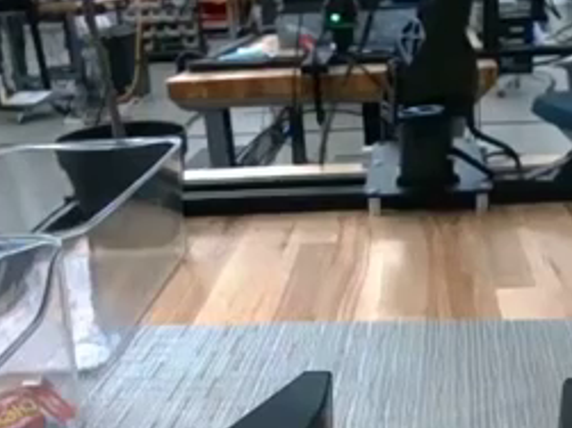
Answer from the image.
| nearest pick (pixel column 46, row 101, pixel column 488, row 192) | pixel column 488, row 192 |
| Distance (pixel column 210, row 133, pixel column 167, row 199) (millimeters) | 1307 |
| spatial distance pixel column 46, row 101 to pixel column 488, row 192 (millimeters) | 4512 |
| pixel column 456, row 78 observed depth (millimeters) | 699 |
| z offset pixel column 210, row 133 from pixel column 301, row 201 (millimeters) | 1166 |
